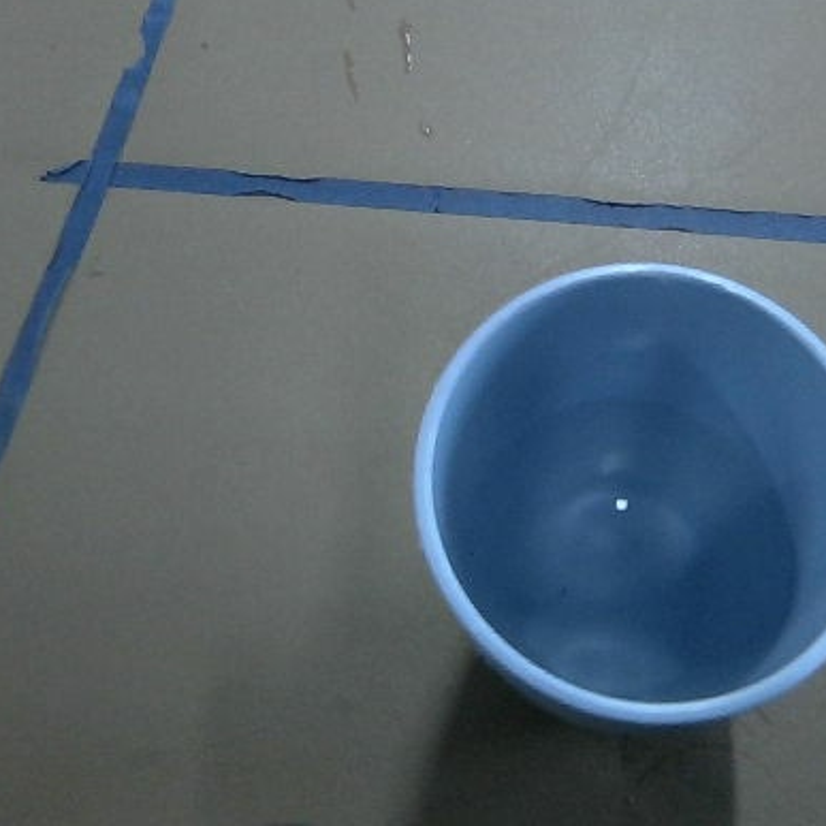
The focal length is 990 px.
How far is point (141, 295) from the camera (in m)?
0.302
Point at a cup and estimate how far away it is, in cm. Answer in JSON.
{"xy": [654, 496], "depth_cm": 25.0}
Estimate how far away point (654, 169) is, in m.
0.323
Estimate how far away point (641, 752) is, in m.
0.239
